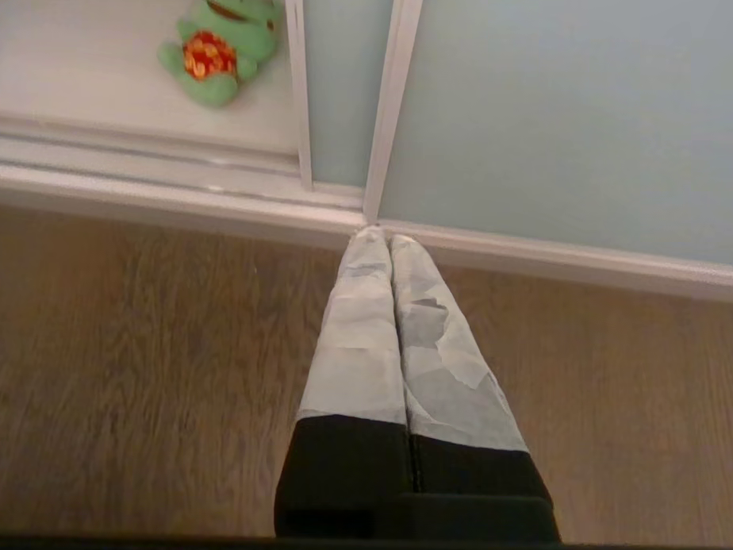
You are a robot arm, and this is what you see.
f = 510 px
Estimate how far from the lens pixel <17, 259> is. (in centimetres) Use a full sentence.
Measured from the camera, pixel <17, 259> is 68.2 cm away.

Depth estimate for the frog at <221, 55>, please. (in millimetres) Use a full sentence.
The distance between the lens and the frog at <221, 55> is 654 mm.

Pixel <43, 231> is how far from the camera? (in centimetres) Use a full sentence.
Pixel <43, 231> has a depth from the camera of 69.8 cm.

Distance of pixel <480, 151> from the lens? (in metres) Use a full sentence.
The camera is separated from pixel <480, 151> by 0.505 m.

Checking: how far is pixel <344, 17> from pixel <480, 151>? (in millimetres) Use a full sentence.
The 3D distance between pixel <344, 17> and pixel <480, 151> comes to 179 mm.

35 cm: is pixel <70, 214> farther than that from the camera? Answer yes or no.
Yes.

